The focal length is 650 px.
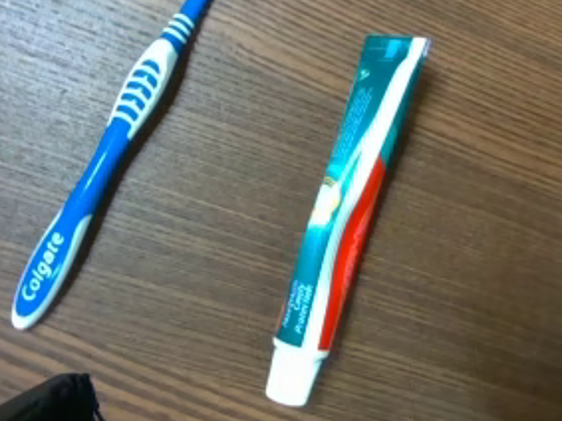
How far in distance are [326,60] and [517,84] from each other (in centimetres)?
8.0

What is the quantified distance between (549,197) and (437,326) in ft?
0.232

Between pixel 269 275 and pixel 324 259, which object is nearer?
pixel 324 259

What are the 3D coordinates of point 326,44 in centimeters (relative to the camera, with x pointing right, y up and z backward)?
(1.9, 6.6, -25.6)

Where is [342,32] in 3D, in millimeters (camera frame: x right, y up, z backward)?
(25, 71, -256)

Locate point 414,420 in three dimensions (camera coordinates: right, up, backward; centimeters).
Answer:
(5.4, -8.4, -25.7)

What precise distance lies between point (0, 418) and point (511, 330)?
0.213 meters

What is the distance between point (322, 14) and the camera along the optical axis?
256 millimetres

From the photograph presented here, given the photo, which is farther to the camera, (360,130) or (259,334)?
(259,334)

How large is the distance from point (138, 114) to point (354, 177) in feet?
0.267

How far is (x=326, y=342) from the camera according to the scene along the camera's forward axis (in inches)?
9.39

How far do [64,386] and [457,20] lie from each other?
0.213 metres

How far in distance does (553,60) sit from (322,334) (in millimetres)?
147

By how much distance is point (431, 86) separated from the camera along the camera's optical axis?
255 millimetres

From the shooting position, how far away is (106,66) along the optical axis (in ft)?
0.848

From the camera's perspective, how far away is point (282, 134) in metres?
0.257

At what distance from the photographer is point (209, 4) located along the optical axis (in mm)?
257

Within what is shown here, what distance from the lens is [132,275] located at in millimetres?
259

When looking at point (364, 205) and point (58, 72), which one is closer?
point (364, 205)

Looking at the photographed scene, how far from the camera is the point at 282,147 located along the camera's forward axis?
0.257 m

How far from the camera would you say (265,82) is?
0.842ft
